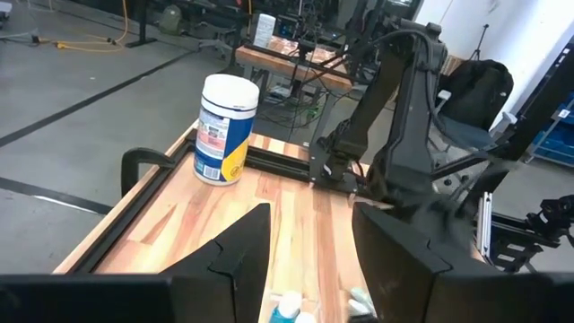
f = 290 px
[request] Say the depth of point (42, 210). Use m. Digits only.
[reply] 1.430
[request] which is nearer, point (409, 58) or point (525, 129)
[reply] point (409, 58)
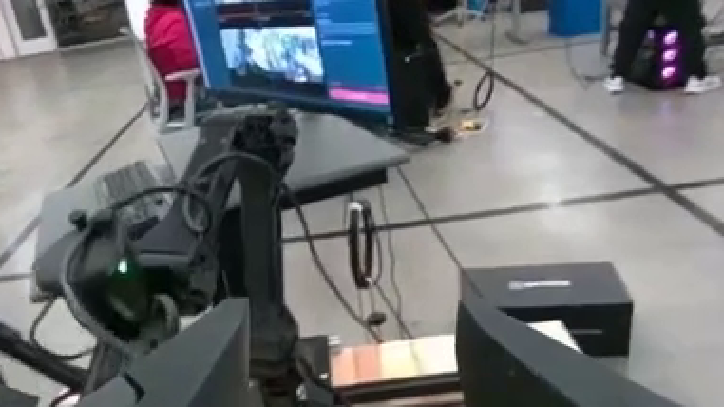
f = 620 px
[request] Say the depth of point (432, 172). Use m. Digits only.
[reply] 3.803
[request] which is nearer, point (304, 343) or point (122, 82)
[reply] point (304, 343)
